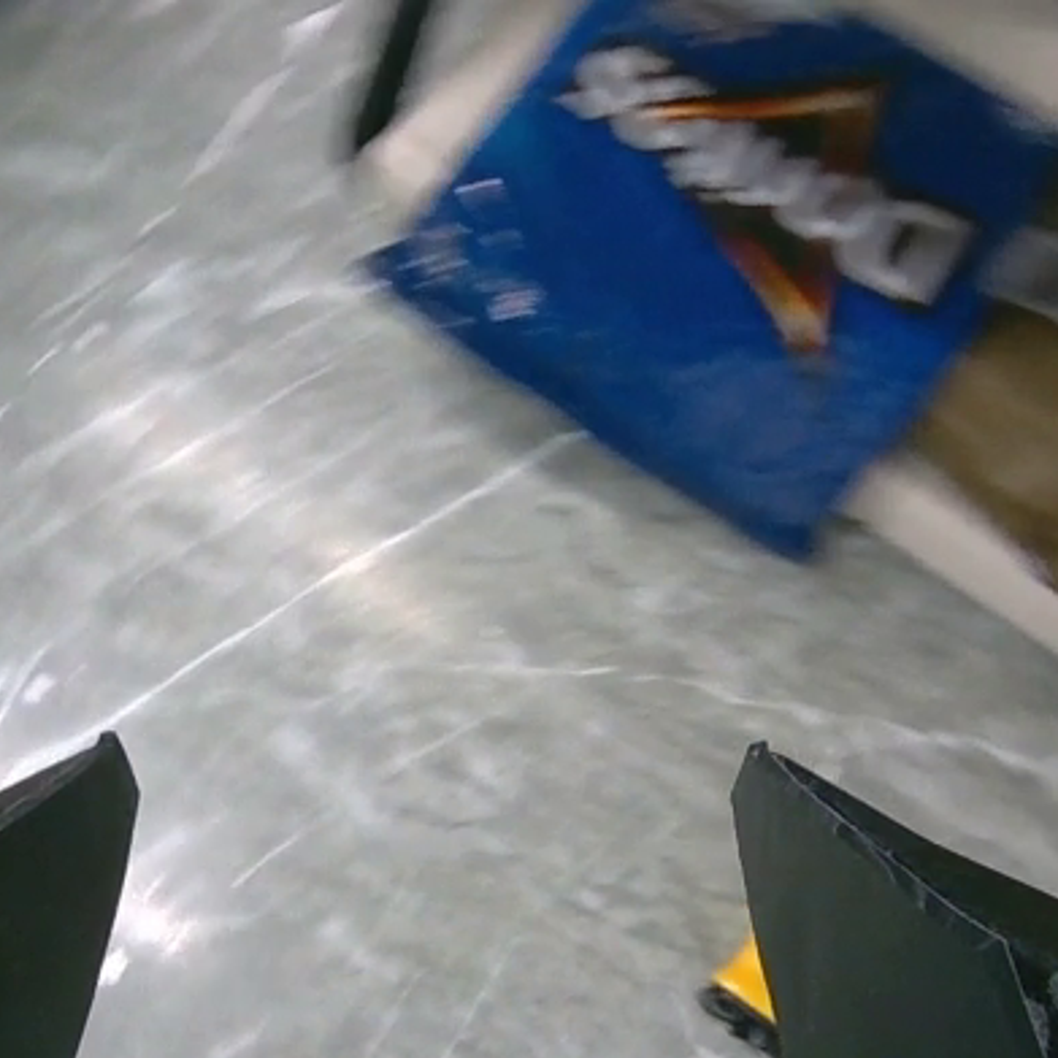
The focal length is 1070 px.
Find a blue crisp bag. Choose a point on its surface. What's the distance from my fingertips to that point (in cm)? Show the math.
Where the fingertips would meet: pixel (428, 775), depth: about 14.9 cm
Blue crisp bag: pixel (721, 236), depth: about 34.5 cm
Forward = object depth - fingertip depth = 34.5 - 14.9 = 19.6 cm
Right of the fingertips: about 8.8 cm
Down from the fingertips: about -15.1 cm
Total distance = sqrt(forward^2 + right^2 + down^2) = sqrt(19.6^2 + 8.8^2 + (-15.1)^2) = 26.3 cm
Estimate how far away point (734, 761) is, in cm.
37.8
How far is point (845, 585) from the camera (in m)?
0.387
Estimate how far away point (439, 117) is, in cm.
40.0
